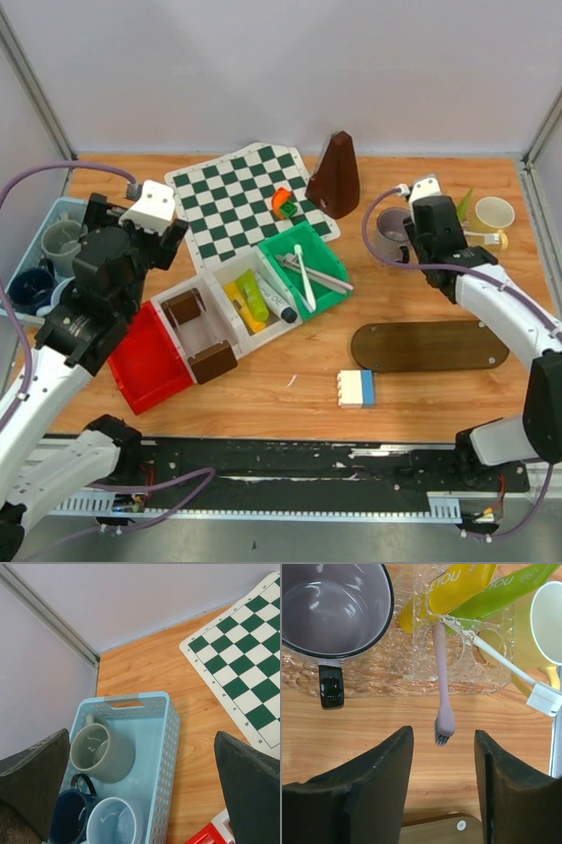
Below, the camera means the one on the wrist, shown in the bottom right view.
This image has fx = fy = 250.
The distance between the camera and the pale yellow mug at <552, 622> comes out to 26cm.
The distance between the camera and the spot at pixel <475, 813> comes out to 32cm.
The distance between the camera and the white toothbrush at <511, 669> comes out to 22cm.
